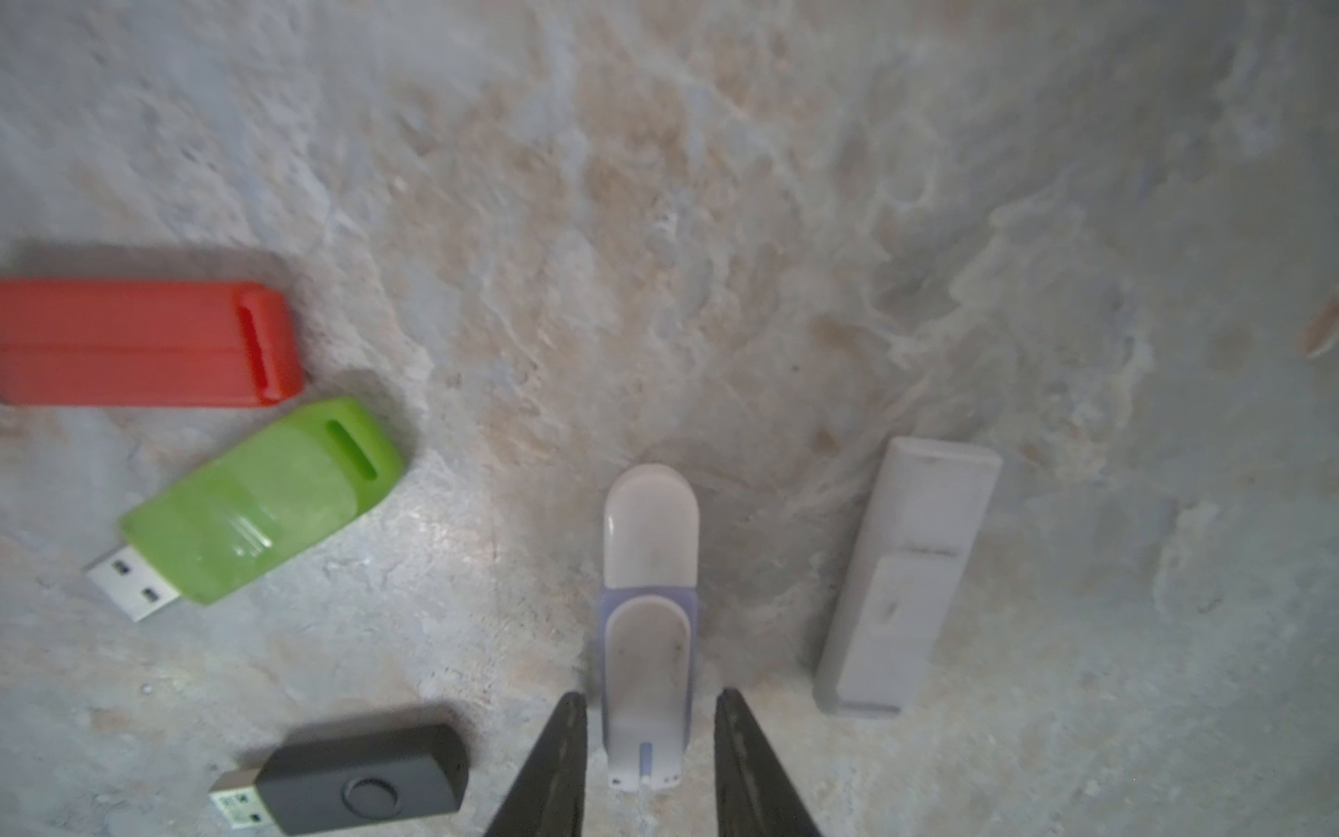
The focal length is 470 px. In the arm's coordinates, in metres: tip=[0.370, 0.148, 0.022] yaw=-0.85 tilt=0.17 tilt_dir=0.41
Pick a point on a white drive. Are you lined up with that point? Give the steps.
White drive: at (648, 617)
Going straight down, the gripper lands at: (652, 712)
Offset right in the image ≈ -0.001 m
Offset up in the image ≈ 0.025 m
Image right, in the arm's axes = (cos(yaw), sin(yaw)) = (cos(-0.85), sin(-0.85)) = (0.660, -0.751)
Image up, in the arm's axes = (-sin(yaw), cos(yaw)) = (0.751, 0.660)
Move = offset right × image right + offset up × image up = -0.001 × (0.660, -0.751) + 0.025 × (0.751, 0.660) = (0.018, 0.017) m
Goal = tip + move = (0.370, 0.148) + (0.018, 0.017) = (0.388, 0.165) m
Length of the move = √(0.018² + 0.017²) = 0.025 m
Lined up (within 0.02 m)? 0.025 ≥ 0.02, so no
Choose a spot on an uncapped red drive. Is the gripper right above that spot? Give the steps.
Uncapped red drive: at (145, 341)
Going straight down, the gripper lands at: (652, 712)
Offset right in the image ≈ -0.074 m
Offset up in the image ≈ 0.069 m
Image right, in the arm's axes = (cos(yaw), sin(yaw)) = (cos(-0.85), sin(-0.85)) = (0.660, -0.751)
Image up, in the arm's axes = (-sin(yaw), cos(yaw)) = (0.751, 0.660)
Move = offset right × image right + offset up × image up = -0.074 × (0.660, -0.751) + 0.069 × (0.751, 0.660) = (0.003, 0.101) m
Goal = tip + move = (0.370, 0.148) + (0.003, 0.101) = (0.373, 0.249) m
Length of the move = √(0.003² + 0.101²) = 0.101 m
Lined up (within 0.02 m)? 0.101 ≥ 0.02, so no
